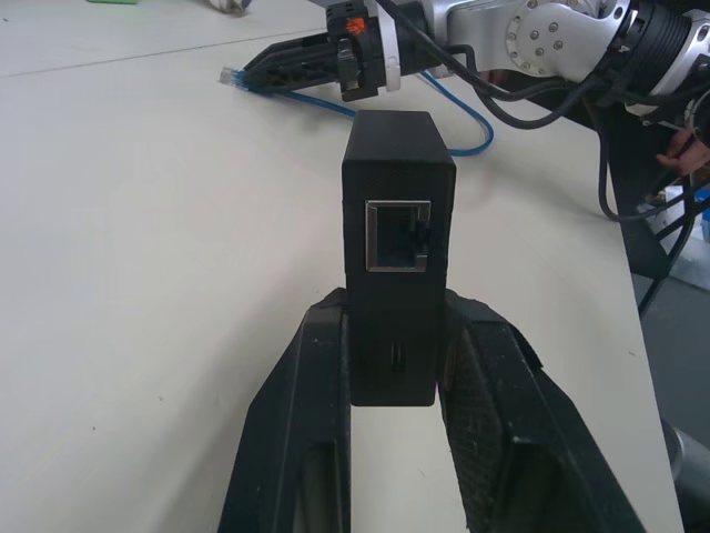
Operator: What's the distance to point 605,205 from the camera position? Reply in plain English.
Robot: The range from the camera to point 605,205 is 38.6cm.
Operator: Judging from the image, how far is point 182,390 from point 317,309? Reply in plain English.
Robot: The vector from point 182,390 to point 317,309 has a length of 9.1cm.
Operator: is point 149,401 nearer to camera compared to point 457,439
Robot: no
